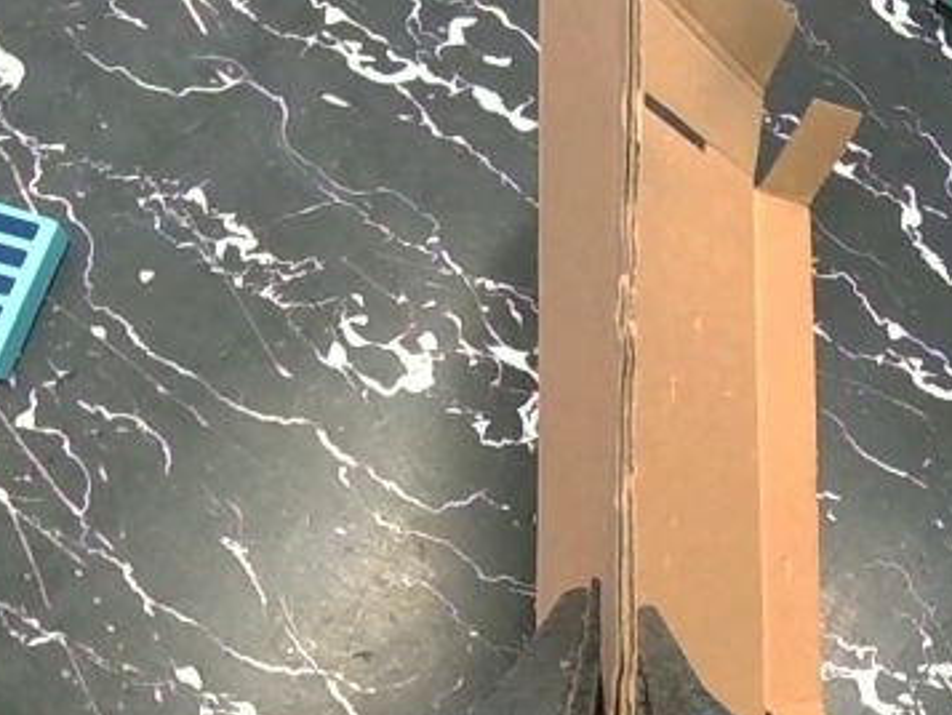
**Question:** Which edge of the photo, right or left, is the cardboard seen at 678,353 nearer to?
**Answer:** right

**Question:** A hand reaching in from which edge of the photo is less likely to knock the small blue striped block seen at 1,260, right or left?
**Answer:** right

